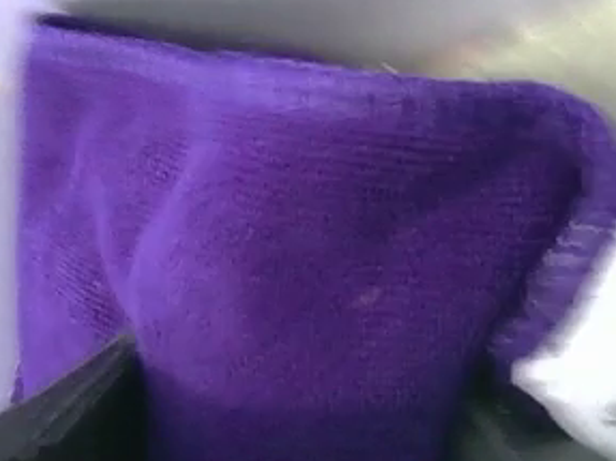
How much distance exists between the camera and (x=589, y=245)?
103 mm

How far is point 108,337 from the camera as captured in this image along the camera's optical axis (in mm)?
145

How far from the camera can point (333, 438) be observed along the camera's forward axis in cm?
11.6

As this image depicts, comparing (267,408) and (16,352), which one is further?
(16,352)

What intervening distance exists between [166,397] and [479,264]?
0.161 feet

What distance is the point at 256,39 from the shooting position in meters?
0.16

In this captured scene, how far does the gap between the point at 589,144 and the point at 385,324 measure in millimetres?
35

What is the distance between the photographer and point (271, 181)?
11.1 cm

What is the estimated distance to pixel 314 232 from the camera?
4.38 inches

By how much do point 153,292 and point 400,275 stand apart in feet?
0.12

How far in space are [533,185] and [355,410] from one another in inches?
1.51

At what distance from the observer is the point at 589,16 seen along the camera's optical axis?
133mm

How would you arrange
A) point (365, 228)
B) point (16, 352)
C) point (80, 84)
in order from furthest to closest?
point (16, 352), point (80, 84), point (365, 228)

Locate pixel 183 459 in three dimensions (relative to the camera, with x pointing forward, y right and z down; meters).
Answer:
(0.123, -0.018, 0.034)

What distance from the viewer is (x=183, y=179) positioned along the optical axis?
0.403 feet

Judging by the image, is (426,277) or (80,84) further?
(80,84)

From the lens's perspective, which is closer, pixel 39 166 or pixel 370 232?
pixel 370 232

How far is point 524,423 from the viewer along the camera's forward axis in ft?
0.33

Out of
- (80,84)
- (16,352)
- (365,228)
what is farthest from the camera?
(16,352)

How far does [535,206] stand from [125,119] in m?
0.07

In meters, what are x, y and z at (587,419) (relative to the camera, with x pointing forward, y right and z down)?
(0.105, 0.035, 0.024)

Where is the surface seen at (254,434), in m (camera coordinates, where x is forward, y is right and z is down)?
(0.117, -0.008, 0.029)

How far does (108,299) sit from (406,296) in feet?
0.19
